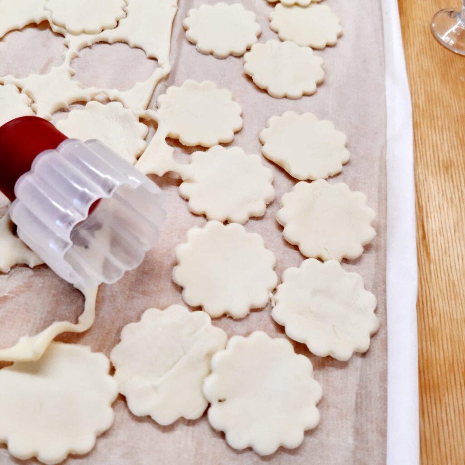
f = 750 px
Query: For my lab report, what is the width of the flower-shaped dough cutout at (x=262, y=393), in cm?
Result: Approximately 6.6 cm
